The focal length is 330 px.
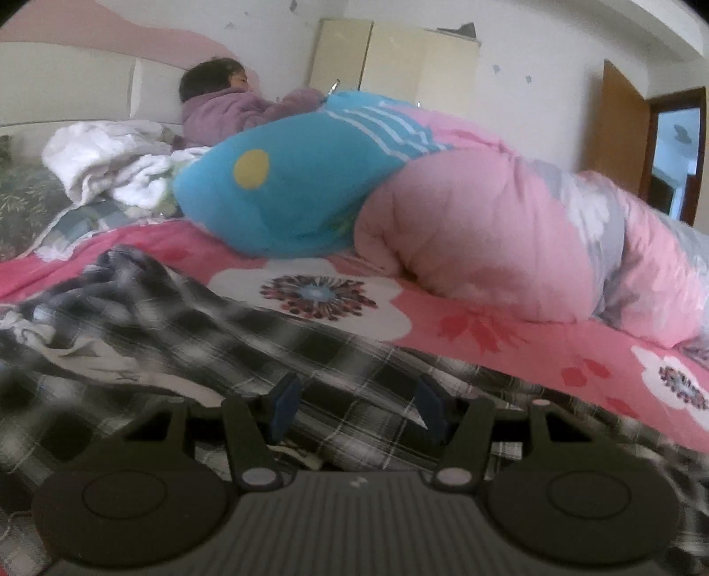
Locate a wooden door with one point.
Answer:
[621,129]

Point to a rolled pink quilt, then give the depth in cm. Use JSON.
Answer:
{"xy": [487, 231], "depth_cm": 39.4}

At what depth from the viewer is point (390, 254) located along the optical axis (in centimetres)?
47.3

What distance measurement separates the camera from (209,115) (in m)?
0.684

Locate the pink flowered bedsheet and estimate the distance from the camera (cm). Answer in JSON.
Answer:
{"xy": [487, 327], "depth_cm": 40.7}

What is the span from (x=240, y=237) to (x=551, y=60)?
275.4 cm

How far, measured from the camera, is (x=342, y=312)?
0.370 meters

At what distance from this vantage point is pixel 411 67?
1.668 meters

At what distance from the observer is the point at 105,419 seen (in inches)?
5.35

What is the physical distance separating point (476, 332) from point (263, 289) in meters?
0.262

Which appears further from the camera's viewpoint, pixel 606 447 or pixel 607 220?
pixel 607 220

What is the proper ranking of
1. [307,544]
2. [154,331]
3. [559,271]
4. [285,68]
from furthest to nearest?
[285,68] → [559,271] → [154,331] → [307,544]

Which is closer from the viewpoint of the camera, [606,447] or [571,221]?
[606,447]

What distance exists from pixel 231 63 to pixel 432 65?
1425 mm

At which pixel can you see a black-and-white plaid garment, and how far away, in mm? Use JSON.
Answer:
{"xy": [200, 318], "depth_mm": 225}

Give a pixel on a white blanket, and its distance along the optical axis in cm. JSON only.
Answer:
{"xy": [102, 155], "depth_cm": 39.6}

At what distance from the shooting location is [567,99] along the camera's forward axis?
1.811 meters

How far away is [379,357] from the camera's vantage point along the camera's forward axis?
241 millimetres

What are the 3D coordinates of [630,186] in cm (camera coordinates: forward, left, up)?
(178.3, -210.8, 89.7)

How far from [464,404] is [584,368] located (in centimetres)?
36.5

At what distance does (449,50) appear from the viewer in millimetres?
1582

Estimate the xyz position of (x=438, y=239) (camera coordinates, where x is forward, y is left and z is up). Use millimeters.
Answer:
(413, -104, 82)
